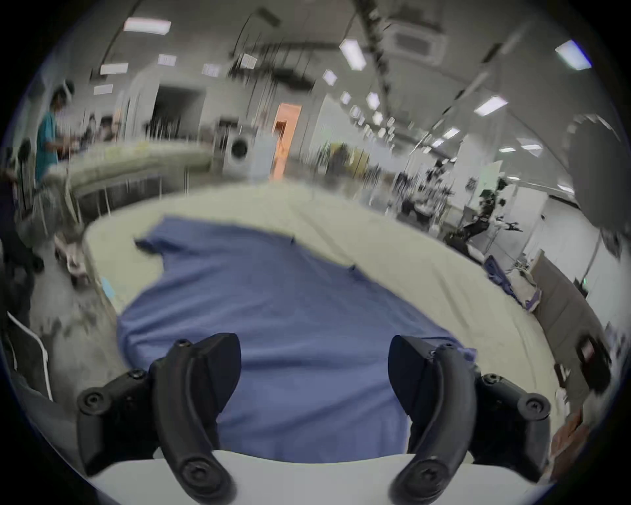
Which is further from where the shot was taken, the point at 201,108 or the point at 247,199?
the point at 201,108

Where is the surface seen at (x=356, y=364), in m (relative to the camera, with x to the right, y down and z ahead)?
(0.056, 0.152, 0.223)

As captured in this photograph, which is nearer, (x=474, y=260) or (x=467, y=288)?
(x=467, y=288)

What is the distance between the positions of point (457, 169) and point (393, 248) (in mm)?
6174

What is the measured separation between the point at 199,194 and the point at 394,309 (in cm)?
61.3

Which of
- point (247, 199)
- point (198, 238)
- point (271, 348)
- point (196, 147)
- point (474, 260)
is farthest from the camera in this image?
point (474, 260)

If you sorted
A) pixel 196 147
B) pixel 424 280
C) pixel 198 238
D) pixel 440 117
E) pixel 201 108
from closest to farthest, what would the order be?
pixel 198 238
pixel 424 280
pixel 196 147
pixel 201 108
pixel 440 117

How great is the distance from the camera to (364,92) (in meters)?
5.206

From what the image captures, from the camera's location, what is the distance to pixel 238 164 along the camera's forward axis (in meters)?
2.466

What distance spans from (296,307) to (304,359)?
0.282 feet

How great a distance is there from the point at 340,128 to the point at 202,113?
4.996 metres

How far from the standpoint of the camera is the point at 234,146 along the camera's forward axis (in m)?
2.351

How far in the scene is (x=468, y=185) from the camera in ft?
13.962

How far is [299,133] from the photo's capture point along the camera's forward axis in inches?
233.69

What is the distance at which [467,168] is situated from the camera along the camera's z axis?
411.9 cm

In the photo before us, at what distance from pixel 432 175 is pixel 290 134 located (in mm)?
5138

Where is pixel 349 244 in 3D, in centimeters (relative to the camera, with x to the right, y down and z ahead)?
(9.6, -2.5, 51.9)

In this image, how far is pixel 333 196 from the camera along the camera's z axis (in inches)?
36.13

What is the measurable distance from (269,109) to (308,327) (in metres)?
8.048

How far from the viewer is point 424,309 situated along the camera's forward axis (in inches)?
14.76

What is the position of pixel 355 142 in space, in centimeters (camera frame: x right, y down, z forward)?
(149.7, -413.1, 608.5)

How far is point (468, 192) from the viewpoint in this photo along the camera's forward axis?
169.76 inches

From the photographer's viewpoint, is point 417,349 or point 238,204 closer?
point 417,349
